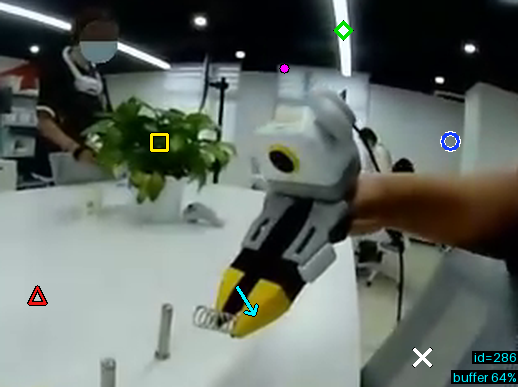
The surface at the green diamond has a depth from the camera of 327 cm.
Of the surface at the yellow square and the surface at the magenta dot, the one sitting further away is the surface at the magenta dot.
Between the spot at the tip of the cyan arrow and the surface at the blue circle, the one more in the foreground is the spot at the tip of the cyan arrow.
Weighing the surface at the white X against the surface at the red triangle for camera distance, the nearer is the surface at the white X.
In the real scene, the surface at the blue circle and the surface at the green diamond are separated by 270 cm, point to point.
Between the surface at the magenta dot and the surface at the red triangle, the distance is 535 cm.
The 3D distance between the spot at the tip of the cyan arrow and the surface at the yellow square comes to 69 cm.
